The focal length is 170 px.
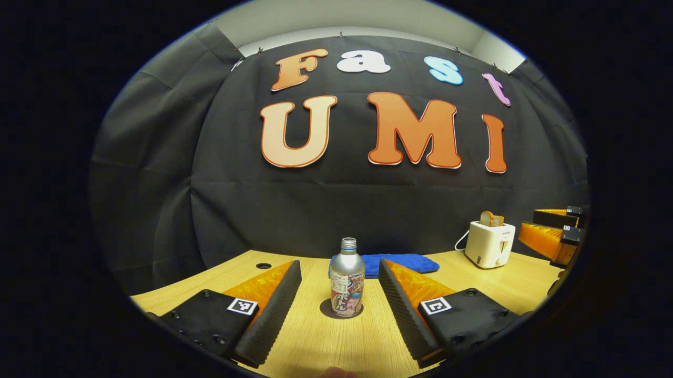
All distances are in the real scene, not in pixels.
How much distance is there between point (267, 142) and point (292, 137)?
0.362 ft

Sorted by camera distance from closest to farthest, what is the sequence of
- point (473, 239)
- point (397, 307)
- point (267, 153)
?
1. point (397, 307)
2. point (473, 239)
3. point (267, 153)

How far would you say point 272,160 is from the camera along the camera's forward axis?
628 millimetres

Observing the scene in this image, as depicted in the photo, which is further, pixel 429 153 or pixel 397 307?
pixel 429 153

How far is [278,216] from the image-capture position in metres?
0.626

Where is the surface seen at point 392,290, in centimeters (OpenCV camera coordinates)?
(4.2, 8.4, 10.0)

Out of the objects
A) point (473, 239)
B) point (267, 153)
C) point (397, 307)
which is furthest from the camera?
point (267, 153)

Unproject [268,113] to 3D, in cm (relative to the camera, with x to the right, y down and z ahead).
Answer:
(-30.4, -39.8, 63.9)

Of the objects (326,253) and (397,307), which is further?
(326,253)

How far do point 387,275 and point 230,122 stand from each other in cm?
96.4

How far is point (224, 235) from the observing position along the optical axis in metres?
0.642

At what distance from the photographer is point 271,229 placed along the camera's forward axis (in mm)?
634

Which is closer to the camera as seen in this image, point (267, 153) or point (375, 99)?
point (375, 99)

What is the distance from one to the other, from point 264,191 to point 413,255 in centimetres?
62.8

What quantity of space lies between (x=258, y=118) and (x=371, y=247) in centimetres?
80.7

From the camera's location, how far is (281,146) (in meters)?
0.628

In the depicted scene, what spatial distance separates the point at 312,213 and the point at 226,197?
41.1 cm

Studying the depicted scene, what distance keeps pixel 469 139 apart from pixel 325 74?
724 millimetres

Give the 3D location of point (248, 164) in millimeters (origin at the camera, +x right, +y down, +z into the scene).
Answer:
(-369, -132, 634)

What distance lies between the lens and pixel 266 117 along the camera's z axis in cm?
64.0

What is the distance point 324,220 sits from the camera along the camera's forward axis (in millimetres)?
610

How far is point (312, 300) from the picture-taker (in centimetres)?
30.0

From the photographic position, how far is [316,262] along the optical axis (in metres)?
0.554
